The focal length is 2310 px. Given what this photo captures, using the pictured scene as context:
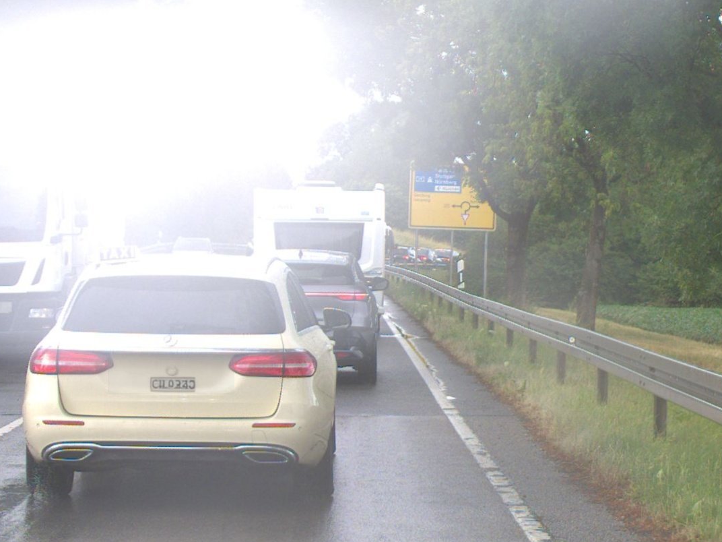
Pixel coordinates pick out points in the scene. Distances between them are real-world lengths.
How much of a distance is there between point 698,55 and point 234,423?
15199 mm

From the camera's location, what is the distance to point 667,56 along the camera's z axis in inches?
1208

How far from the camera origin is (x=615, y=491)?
14.3 metres

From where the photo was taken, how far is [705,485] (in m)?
13.5

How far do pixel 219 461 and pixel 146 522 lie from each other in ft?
1.72

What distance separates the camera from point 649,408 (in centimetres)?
1974

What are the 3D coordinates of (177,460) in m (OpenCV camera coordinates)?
(-1.01, 1.04, 12.76)

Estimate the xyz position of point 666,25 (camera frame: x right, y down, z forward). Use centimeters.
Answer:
(391, -311, 2952)

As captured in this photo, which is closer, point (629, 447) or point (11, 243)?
point (629, 447)

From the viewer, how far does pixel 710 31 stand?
26.9 m

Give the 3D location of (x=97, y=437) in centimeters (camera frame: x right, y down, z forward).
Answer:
(-146, 91, 1278)

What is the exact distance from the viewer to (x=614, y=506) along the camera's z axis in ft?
44.7

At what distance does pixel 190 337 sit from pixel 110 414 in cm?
62

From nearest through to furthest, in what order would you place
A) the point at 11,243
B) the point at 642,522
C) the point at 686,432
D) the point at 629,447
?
the point at 642,522, the point at 629,447, the point at 686,432, the point at 11,243

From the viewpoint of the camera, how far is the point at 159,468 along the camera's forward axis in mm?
12799

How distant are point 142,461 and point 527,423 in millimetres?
7979

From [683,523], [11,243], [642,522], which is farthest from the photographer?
[11,243]

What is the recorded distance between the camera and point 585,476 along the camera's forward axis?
15537mm

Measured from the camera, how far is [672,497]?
1304 centimetres

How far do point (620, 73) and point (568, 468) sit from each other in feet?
49.0

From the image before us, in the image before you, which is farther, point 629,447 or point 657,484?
point 629,447

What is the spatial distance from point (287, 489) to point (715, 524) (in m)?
2.39
